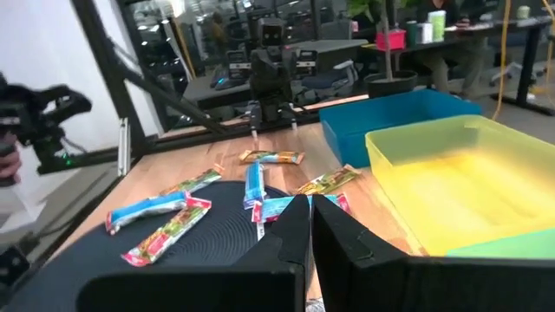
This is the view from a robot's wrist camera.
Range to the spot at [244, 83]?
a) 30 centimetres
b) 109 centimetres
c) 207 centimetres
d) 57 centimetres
b)
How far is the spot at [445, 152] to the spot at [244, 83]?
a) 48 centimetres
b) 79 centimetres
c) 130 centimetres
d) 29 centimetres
b)
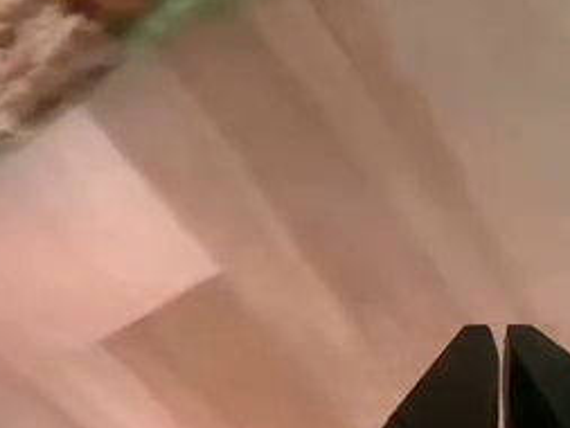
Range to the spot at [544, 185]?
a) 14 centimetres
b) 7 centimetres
a)
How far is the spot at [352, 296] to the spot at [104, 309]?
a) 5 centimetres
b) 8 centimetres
a)
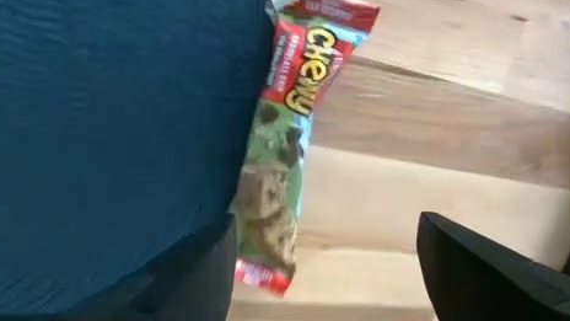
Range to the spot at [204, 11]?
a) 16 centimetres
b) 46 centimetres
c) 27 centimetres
a)
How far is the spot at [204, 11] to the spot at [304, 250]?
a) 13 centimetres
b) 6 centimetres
a)
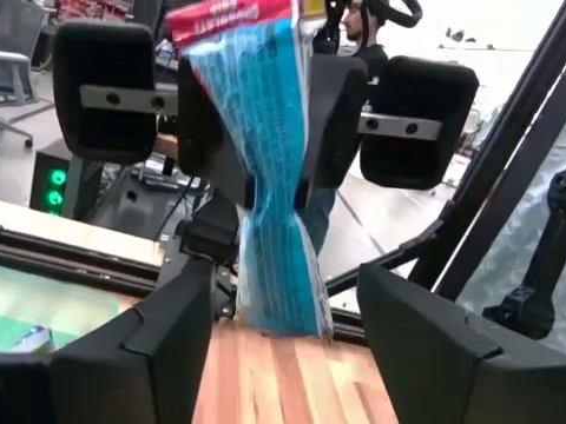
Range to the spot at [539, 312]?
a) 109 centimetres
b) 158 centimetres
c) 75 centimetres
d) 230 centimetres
c)
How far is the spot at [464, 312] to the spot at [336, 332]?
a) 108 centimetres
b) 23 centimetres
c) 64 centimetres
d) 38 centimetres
c)
